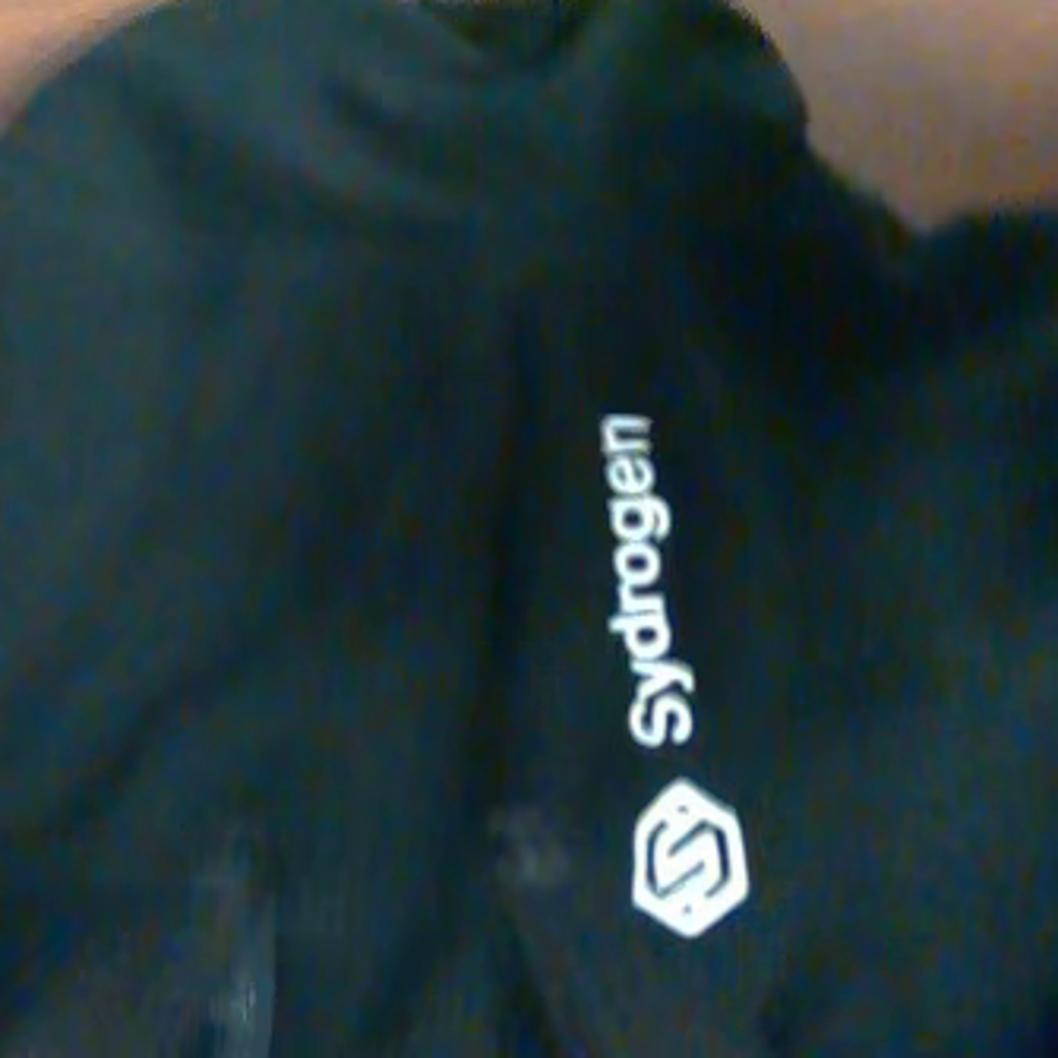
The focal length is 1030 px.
Side to side, the width of the logo near (x=686, y=825) is about 1.9 centimetres.
From the lens, the black cloth is about 19.4 centimetres away.
Relative to the camera, the logo near (x=686, y=825) sits at a depth of 18.1 centimetres.
In the real scene, the black cloth near (x=582, y=601) and the logo near (x=686, y=825) are separated by 4.4 centimetres, point to point.
